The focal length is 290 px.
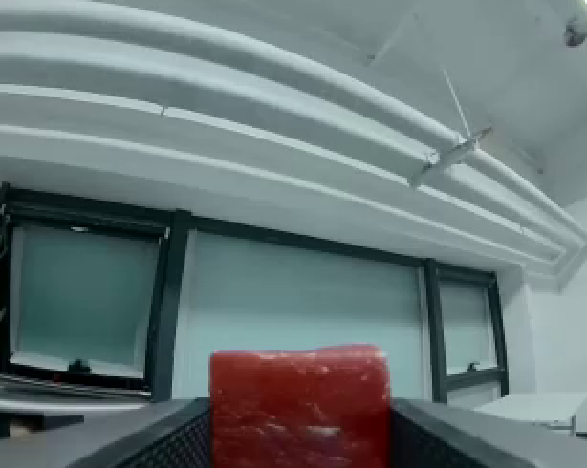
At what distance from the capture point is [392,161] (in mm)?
1327

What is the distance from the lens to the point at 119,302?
1.198m

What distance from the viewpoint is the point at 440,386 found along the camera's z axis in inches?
64.49

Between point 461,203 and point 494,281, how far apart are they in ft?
3.584

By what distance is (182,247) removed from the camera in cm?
131.4

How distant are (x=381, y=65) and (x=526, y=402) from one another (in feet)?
8.665

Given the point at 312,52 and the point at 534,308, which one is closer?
the point at 312,52

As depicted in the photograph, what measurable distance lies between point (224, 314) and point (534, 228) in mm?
2376

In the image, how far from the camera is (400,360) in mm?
1709

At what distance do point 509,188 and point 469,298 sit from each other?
113.8 centimetres

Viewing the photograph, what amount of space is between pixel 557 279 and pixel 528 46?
2375mm

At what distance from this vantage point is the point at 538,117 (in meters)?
2.438

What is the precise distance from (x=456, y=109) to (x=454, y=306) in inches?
71.50

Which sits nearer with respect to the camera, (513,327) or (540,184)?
(513,327)

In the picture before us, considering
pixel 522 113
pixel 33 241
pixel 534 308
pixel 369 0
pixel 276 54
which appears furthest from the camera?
pixel 522 113

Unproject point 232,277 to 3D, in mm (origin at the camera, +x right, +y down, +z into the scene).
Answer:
(-312, 221, 1441)

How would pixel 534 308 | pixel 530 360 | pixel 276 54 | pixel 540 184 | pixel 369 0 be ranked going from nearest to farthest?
pixel 276 54, pixel 369 0, pixel 530 360, pixel 534 308, pixel 540 184

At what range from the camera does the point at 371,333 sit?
1680 mm

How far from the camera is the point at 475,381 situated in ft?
6.274

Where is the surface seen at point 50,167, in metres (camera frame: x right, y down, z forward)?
(-0.993, -0.298, 0.988)

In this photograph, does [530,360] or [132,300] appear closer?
[132,300]

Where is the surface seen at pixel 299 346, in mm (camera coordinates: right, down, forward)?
(31, 598, 1461)

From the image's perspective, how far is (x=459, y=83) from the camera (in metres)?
2.239
